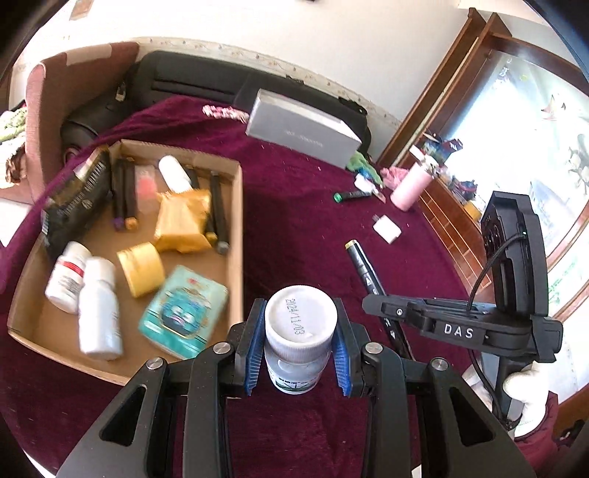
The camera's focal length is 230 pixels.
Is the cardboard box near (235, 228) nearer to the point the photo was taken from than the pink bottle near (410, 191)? yes
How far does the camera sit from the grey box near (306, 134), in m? 0.500 meters.
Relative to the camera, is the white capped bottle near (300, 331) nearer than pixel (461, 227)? yes
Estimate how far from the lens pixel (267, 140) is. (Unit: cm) About 50.3 centimeters.
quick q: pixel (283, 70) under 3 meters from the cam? yes
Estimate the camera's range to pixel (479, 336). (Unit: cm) Pixel (479, 336) sits about 9.2 centimeters away.
